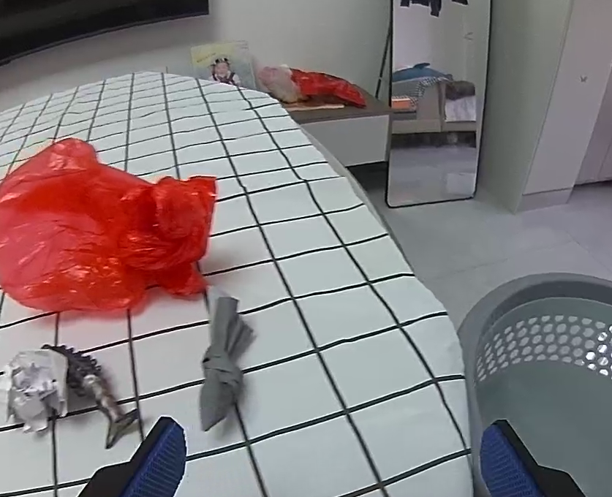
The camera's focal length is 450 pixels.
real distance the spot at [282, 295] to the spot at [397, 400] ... 0.090 m.
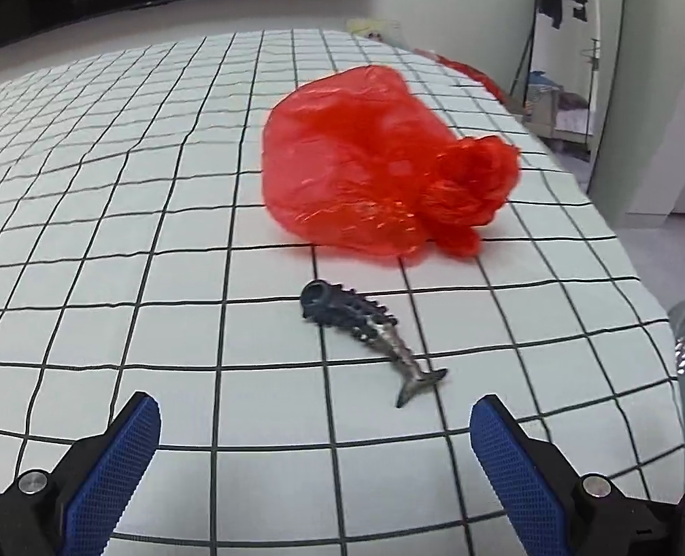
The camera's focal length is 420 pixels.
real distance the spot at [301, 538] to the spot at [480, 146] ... 0.177 m.
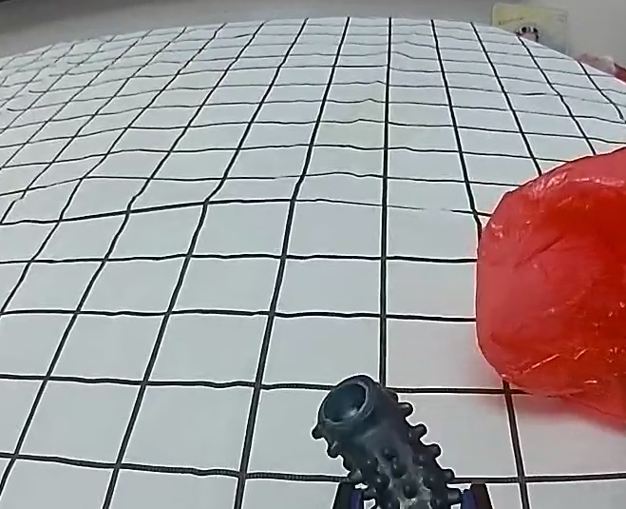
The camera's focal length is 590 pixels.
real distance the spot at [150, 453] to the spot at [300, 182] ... 0.182 m.
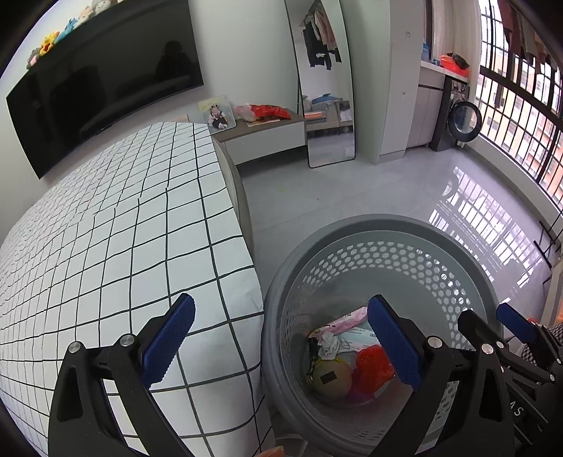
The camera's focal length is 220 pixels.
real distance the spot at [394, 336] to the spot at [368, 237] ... 0.186 m.
